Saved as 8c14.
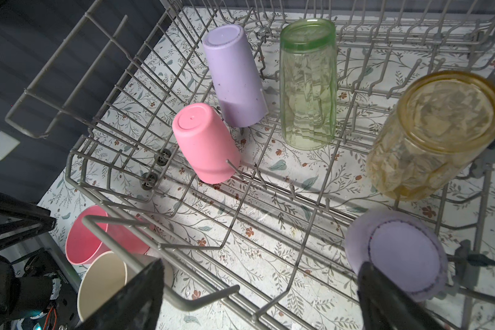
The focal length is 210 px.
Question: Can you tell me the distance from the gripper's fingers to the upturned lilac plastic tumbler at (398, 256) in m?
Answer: 0.107 m

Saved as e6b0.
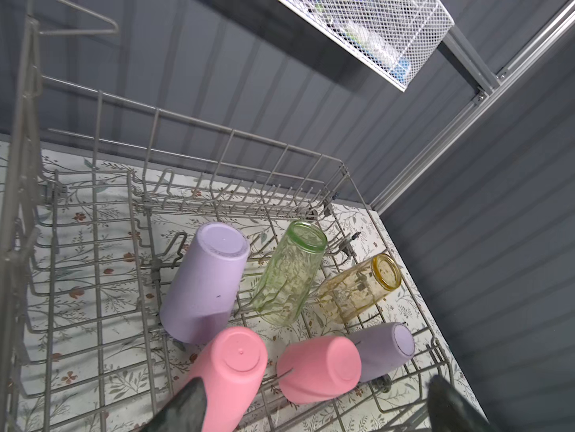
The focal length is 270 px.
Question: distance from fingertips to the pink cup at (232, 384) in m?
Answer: 0.189 m

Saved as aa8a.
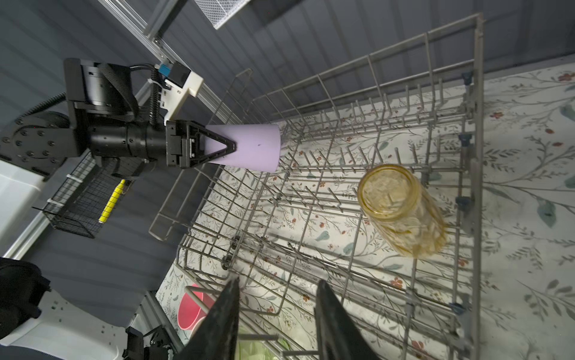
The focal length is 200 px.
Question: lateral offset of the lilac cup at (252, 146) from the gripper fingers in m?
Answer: Left 0.049 m

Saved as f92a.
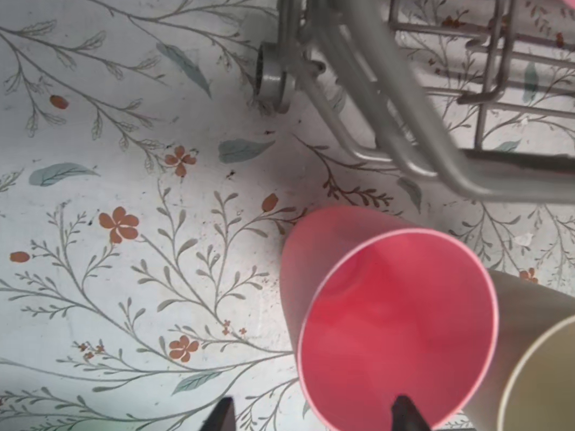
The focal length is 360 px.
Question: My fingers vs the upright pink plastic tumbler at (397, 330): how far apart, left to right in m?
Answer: Right 0.045 m

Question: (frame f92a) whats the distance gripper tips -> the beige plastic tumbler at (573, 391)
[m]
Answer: 0.161 m

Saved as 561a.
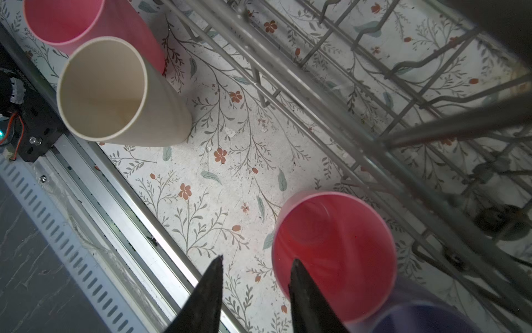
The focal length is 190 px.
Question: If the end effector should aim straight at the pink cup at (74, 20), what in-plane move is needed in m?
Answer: Left 0.191 m, up 0.125 m

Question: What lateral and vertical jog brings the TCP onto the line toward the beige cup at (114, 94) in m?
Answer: Left 0.148 m, up 0.061 m

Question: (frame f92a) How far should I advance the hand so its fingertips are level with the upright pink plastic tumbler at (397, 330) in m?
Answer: 0.080 m

